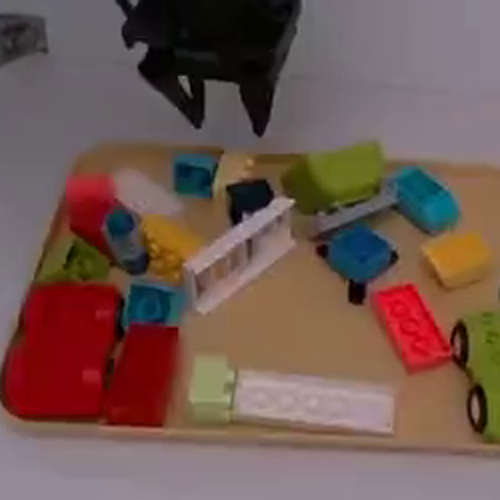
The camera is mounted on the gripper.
Operator: Tell me if the green block @ <343, 177> is wider than 2cm. Yes or no?
Robot: Yes
Operator: From the image, estimate how long the green block @ <343, 177> really is. (Unit: cm)
Robot: 7.6
Operator: Depth reading at the yellow block @ <457, 257> in cm?
Robot: 56.1
